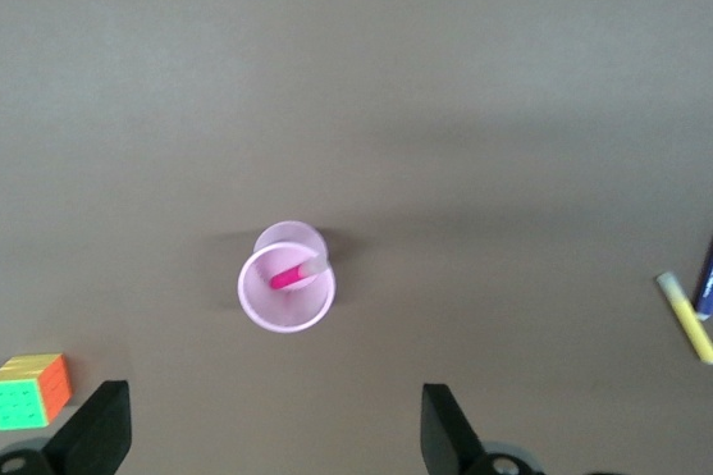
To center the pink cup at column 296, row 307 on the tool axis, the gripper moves 0.002m to the left and 0.053m down.
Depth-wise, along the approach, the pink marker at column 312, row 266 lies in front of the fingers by 0.294m.
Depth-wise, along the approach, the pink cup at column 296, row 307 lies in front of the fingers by 0.349m.
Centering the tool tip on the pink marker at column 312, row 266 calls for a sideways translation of 0.015m to the right.
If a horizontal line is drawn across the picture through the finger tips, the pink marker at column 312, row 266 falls above it.
